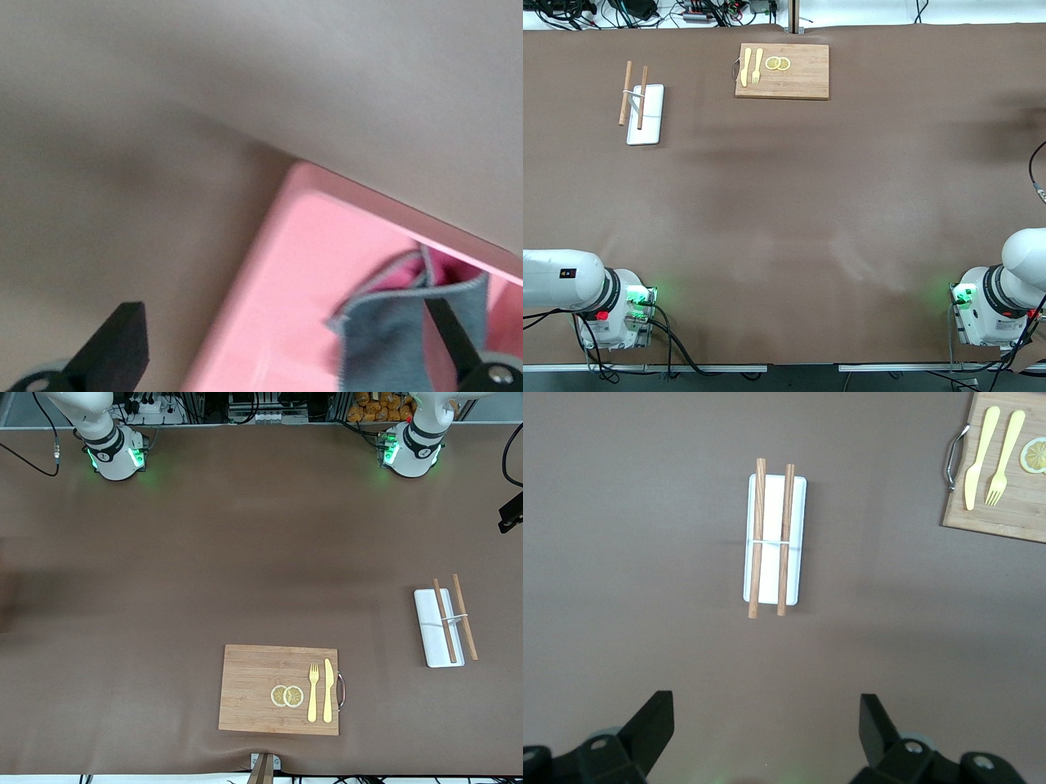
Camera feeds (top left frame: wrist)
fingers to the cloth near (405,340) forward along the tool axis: 23.8 centimetres
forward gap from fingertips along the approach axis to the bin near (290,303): 23.3 centimetres
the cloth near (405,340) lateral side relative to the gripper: Right
